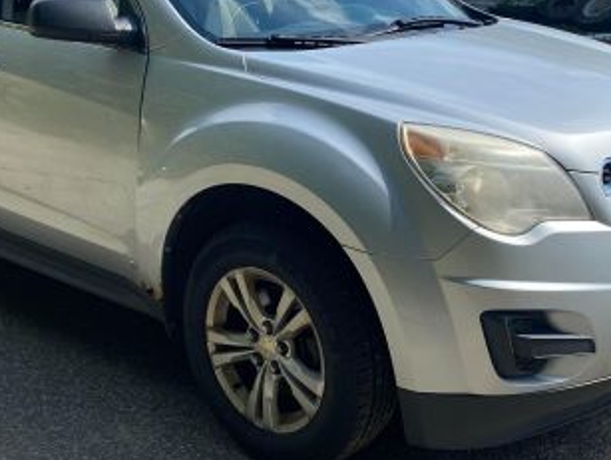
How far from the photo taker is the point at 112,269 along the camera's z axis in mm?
3870

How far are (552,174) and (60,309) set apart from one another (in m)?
2.66

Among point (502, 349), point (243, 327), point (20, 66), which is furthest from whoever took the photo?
point (20, 66)

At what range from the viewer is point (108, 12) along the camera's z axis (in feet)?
11.7

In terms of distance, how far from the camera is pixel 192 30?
11.7 feet

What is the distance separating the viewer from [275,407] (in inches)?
132

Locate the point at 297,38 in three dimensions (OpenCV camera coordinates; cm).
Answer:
(-3, -65, 360)

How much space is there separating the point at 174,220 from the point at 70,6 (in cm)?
79

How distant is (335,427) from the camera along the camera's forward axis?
3125 mm

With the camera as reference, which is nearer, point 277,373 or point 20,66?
point 277,373

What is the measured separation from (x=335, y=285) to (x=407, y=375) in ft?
1.04

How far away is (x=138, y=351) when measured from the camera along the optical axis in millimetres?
4373

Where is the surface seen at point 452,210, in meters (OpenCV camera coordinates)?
(0.40, -0.05, 2.86)

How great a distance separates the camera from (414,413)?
299cm

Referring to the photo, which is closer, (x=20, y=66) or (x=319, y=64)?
(x=319, y=64)

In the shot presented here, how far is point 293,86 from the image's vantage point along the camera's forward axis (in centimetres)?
324

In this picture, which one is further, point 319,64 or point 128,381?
point 128,381

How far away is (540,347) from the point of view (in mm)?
2869

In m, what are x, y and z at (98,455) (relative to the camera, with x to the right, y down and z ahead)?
(-0.66, 0.72, 3.51)

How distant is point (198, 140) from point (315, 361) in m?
0.78

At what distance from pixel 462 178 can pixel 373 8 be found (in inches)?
54.4

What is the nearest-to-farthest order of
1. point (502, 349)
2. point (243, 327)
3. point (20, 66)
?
point (502, 349), point (243, 327), point (20, 66)

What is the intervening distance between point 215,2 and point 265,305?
113cm
